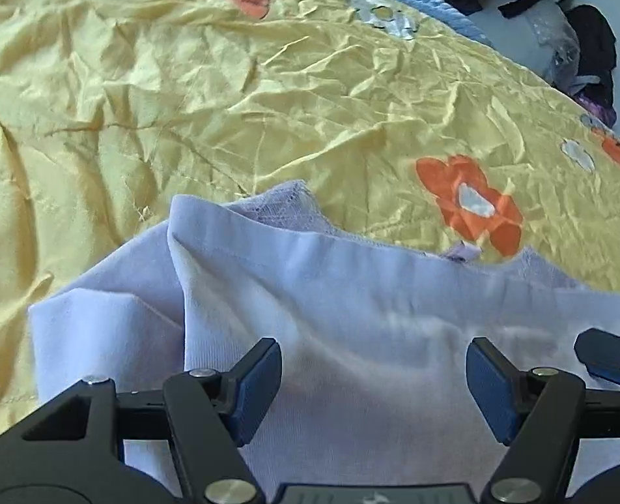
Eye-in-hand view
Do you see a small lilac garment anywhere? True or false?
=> True.
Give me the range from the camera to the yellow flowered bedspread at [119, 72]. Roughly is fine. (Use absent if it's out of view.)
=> 0.26 meters.
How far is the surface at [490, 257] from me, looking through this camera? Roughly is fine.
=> 0.31 meters.
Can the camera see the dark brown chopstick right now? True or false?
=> False.
